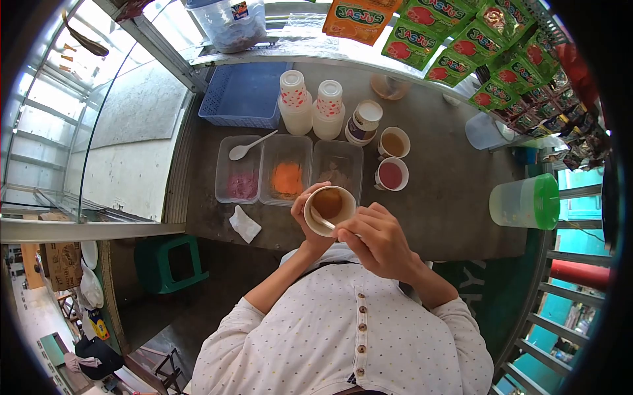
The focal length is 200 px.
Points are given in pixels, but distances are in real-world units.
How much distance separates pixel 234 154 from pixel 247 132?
79mm

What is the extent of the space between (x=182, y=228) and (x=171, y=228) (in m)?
0.049

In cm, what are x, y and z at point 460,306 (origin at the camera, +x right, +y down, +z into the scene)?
(26.2, 17.8, 24.1)

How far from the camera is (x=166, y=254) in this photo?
0.902 metres

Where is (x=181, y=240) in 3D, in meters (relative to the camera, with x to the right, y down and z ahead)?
(-0.778, 0.225, 1.053)

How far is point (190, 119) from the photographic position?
439 millimetres

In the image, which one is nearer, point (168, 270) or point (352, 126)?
point (352, 126)

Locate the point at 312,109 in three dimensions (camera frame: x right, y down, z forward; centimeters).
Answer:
(0.9, -19.9, 39.8)

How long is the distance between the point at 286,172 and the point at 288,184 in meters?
0.031

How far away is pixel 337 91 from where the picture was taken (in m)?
0.325

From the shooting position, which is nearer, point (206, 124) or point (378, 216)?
point (378, 216)

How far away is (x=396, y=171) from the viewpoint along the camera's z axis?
0.448 meters

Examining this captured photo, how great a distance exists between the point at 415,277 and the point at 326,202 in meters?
0.203

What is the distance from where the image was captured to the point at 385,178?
449 millimetres

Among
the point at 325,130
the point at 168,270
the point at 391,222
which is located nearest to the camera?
the point at 391,222

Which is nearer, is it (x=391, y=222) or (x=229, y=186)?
(x=391, y=222)

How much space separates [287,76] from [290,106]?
0.228 feet

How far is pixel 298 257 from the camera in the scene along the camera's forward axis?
14.54 inches

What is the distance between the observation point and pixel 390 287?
0.279m

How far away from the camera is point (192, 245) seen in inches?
46.16

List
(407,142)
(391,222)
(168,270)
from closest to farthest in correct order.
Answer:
(391,222), (407,142), (168,270)

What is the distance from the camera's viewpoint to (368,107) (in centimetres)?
36.8

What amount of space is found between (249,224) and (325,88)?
35.6cm
